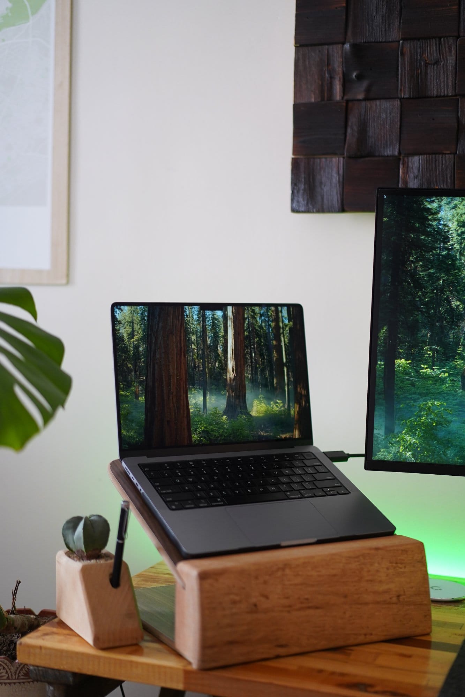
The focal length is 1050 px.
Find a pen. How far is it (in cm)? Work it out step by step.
Location: (120, 544)
Opposite edges: (114, 587), (126, 501)
Size in pixels = sqrt((126 - 114)**2 + (587 - 501)**2) = 87 px
Real size ~ 10.7 cm
Distance from the camera = focal length * real size / size in pixels = 1050 * 10.7 / 87 = 129.1 cm
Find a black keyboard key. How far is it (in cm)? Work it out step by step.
Location: (256, 498)
Opposite edges: (225, 500), (286, 496)
Size in pixels = sqrt((286 - 225)**2 + (500 - 496)**2) = 61 px
Real size ~ 8.1 cm
Distance from the camera = focal length * real size / size in pixels = 1050 * 8.1 / 61 = 139.4 cm
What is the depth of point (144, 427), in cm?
145.2
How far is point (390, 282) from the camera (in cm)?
155.8
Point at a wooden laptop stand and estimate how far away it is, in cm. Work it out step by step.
Location: (287, 594)
Opposite edges: (142, 613), (430, 602)
Size in pixels = sqrt((430 - 142)**2 + (613 - 602)**2) = 288 px
Real size ~ 34.8 cm
Distance from the camera = focal length * real size / size in pixels = 1050 * 34.8 / 288 = 126.9 cm
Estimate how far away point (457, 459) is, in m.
1.543
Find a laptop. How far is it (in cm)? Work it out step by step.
Location: (228, 430)
Opposite edges: (140, 302), (308, 543)
Size in pixels = sqrt((308 - 140)**2 + (543 - 302)**2) = 294 px
Real size ~ 41.3 cm
Distance from the camera = focal length * real size / size in pixels = 1050 * 41.3 / 294 = 147.5 cm
